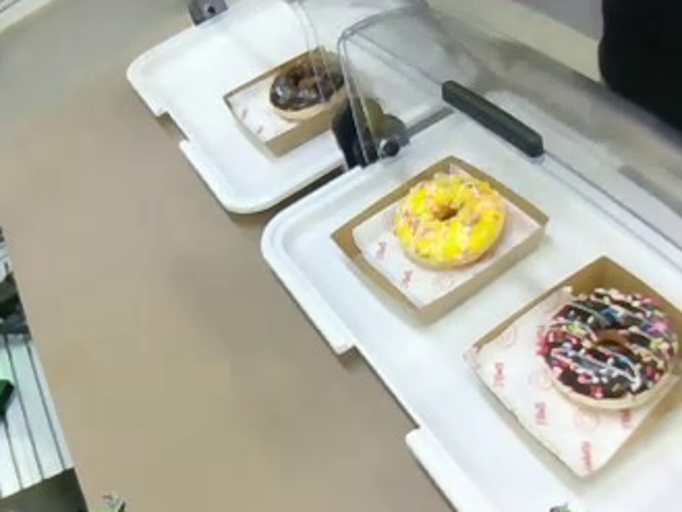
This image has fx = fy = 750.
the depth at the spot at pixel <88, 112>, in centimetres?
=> about 103.6 cm
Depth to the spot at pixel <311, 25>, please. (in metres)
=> about 0.658 m
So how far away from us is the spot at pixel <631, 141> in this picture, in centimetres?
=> about 42.4 cm
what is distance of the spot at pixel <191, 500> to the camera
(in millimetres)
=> about 549 mm
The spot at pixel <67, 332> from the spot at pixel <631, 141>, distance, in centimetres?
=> about 55.8 cm
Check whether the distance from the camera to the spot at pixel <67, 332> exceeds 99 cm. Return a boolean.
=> false
